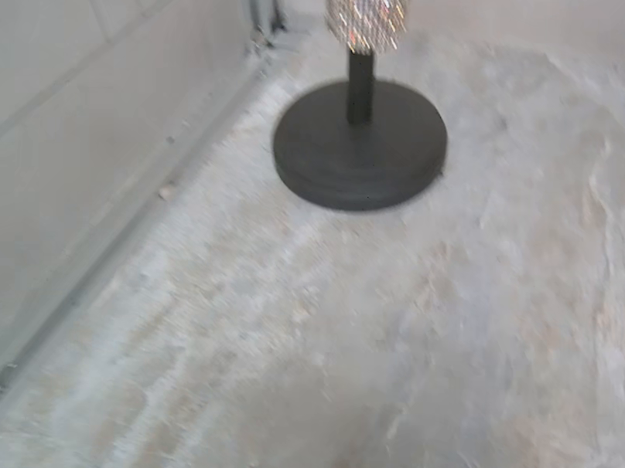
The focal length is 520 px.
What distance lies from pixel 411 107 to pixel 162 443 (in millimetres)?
225

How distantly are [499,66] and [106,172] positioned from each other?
0.289 meters

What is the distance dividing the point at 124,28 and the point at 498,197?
0.265m

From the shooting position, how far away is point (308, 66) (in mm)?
394

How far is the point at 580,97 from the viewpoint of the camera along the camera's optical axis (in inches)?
13.40

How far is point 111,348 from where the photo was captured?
0.257 m

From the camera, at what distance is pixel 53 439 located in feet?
0.760

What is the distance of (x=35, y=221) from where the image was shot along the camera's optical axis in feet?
1.106

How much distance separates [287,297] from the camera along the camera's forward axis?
262mm

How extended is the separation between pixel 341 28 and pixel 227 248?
0.404 feet

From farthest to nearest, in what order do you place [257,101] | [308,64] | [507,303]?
[308,64]
[257,101]
[507,303]

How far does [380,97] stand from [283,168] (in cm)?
8.1

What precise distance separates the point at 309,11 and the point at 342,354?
33.4 cm

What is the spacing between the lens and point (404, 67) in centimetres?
38.5

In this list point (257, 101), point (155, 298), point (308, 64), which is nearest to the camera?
point (155, 298)

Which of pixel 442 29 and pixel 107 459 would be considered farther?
pixel 442 29

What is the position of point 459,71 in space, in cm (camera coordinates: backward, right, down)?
(-37.4, 11.1, -11.3)

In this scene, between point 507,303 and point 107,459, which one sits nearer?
point 107,459

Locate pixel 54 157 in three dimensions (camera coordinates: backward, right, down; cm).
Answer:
(-33.8, -15.5, -4.5)

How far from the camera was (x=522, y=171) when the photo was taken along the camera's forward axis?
0.990 ft

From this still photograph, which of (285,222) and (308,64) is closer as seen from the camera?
(285,222)

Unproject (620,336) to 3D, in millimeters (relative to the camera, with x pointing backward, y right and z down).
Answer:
(-226, 143, 44)

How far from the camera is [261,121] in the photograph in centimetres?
35.6
